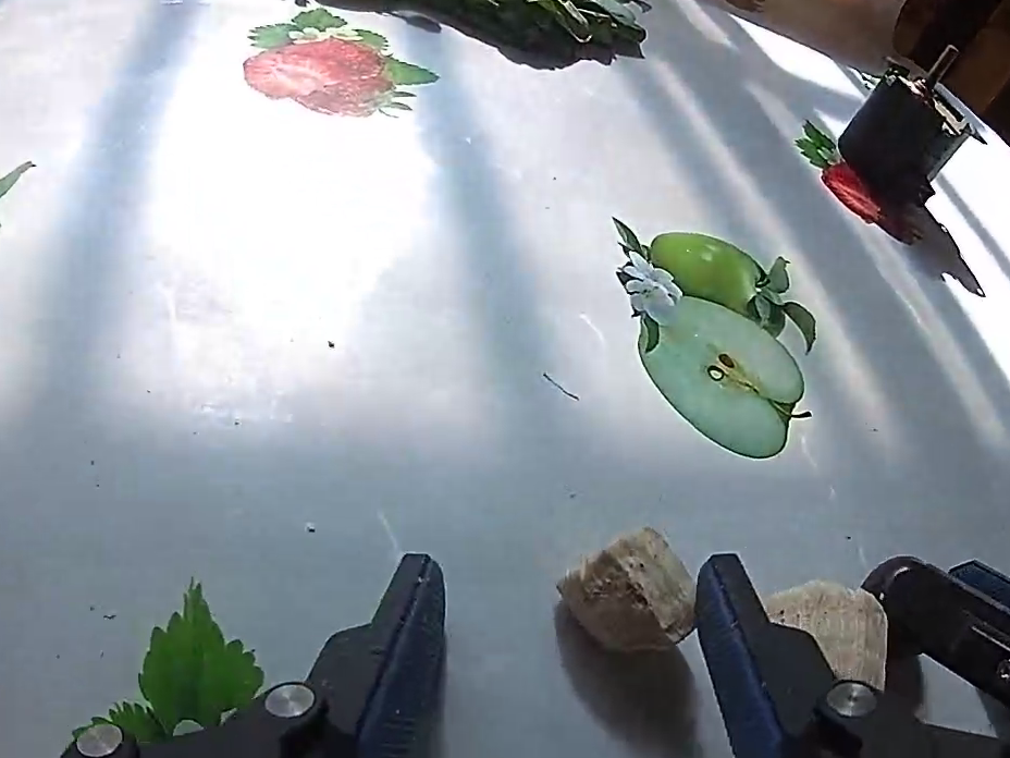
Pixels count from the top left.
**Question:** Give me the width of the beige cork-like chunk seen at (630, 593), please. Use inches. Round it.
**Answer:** ~1 inch

